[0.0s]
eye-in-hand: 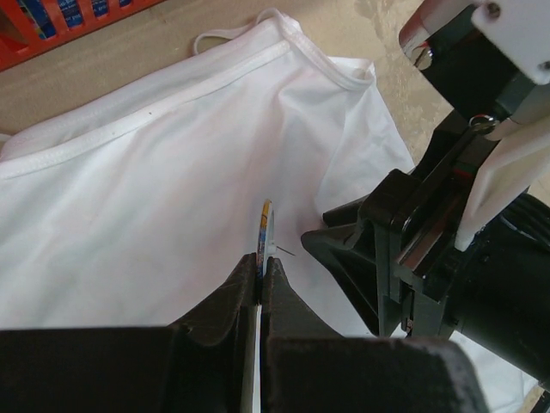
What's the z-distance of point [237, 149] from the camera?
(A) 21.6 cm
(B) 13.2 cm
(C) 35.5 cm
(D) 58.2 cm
A
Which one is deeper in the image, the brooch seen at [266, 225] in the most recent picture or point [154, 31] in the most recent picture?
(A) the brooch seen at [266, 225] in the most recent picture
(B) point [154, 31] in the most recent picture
B
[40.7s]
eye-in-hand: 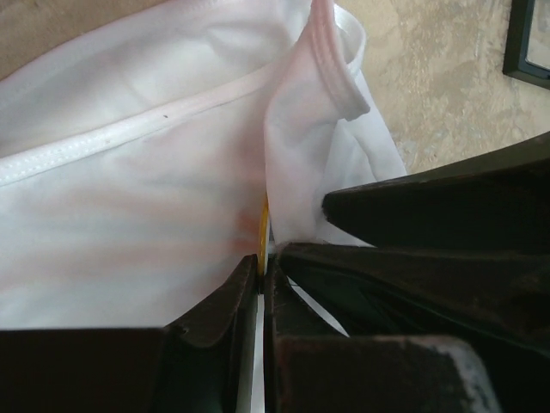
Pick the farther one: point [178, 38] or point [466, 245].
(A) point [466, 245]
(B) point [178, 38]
B
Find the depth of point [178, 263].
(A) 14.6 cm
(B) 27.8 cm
A
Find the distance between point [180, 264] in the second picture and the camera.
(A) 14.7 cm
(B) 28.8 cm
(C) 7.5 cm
A
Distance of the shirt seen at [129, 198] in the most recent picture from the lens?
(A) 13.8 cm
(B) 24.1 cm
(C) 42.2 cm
A
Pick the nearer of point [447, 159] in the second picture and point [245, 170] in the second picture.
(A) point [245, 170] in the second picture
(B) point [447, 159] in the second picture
A
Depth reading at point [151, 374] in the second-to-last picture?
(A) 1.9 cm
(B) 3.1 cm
B
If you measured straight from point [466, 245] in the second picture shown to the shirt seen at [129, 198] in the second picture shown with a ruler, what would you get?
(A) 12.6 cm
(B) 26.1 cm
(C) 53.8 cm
A
